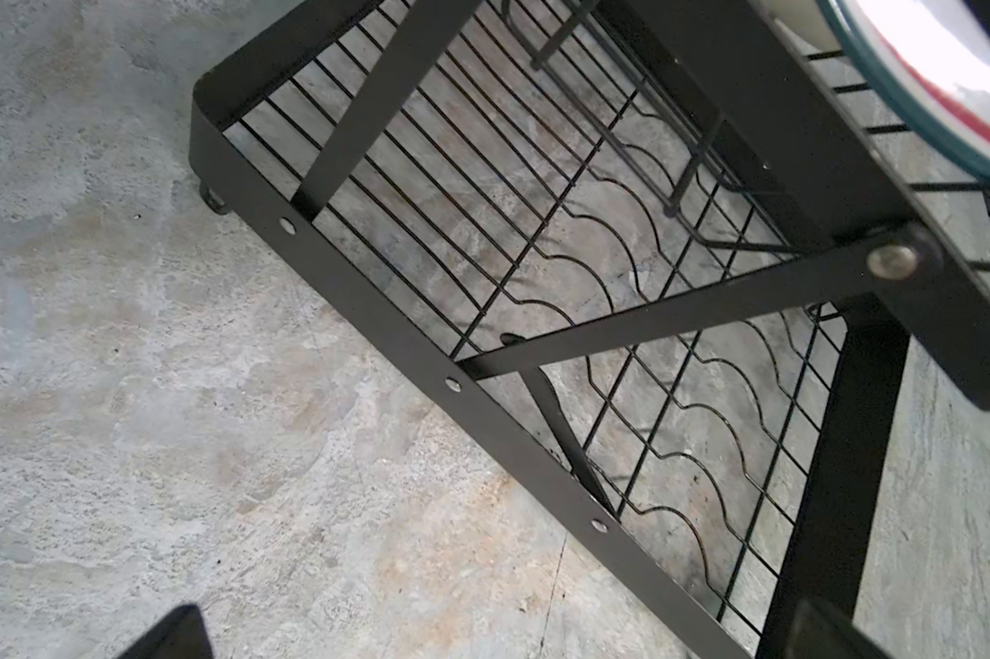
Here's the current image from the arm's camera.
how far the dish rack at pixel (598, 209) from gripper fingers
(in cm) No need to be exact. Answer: 33 cm
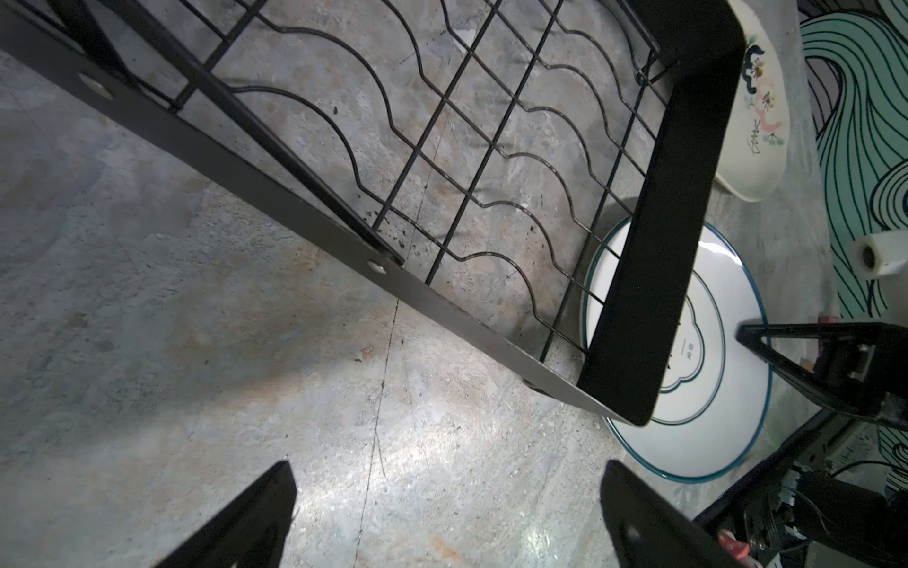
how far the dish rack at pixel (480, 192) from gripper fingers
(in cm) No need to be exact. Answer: 16 cm
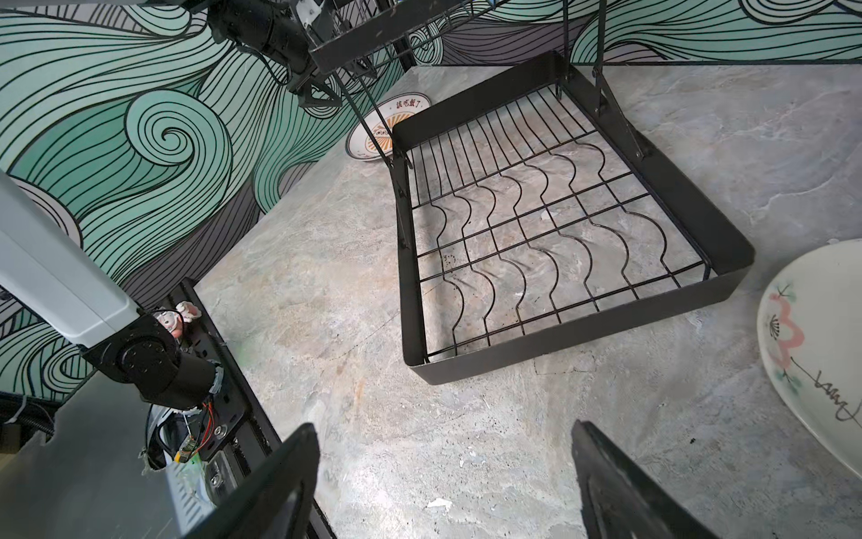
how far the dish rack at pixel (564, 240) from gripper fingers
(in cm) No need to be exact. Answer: 31 cm
